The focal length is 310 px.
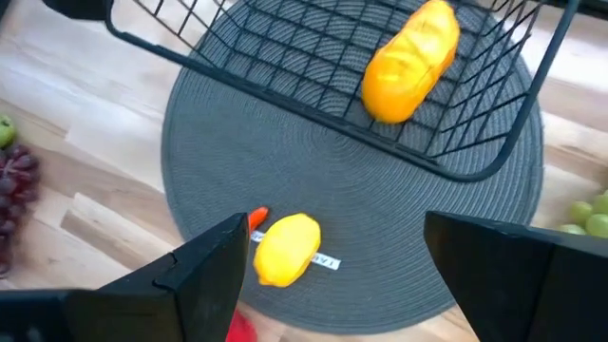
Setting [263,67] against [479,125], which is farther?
[263,67]

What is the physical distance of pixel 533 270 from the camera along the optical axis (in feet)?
0.202

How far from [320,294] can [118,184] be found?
0.251 metres

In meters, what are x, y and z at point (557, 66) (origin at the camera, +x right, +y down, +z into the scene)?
(0.227, -0.097, 0.280)

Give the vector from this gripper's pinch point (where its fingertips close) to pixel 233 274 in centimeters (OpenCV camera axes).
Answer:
(-3.3, 1.1, -2.0)

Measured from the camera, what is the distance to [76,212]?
346 millimetres

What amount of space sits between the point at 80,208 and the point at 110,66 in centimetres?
16.9

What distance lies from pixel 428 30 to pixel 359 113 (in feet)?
0.309

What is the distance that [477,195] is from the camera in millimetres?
278

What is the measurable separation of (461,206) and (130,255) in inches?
13.32

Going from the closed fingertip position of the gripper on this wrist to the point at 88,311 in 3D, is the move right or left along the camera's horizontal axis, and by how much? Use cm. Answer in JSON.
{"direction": "left", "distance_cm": 3.9}

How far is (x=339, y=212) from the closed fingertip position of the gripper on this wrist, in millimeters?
189

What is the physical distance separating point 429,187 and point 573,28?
7.77 inches

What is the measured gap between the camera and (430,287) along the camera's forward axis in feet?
0.901

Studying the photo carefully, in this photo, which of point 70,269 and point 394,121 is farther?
point 70,269

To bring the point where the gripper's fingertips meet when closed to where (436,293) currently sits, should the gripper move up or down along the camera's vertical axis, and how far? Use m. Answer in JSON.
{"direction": "down", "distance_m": 0.090}

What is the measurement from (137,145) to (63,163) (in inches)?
3.88

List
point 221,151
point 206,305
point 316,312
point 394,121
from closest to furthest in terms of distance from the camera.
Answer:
point 206,305 → point 394,121 → point 316,312 → point 221,151

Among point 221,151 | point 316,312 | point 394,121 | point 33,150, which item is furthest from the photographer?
point 33,150

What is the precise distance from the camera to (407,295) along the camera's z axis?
0.909 ft

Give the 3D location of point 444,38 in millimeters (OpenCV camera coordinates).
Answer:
(107, -106, 245)

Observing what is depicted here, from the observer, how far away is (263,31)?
0.334 metres

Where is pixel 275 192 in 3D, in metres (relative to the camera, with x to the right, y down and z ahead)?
(-0.034, 0.021, 0.309)

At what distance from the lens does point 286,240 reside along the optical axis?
0.259 metres

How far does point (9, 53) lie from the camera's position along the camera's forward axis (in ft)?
1.284

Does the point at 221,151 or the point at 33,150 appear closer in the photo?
the point at 221,151

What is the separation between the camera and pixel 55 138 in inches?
14.32
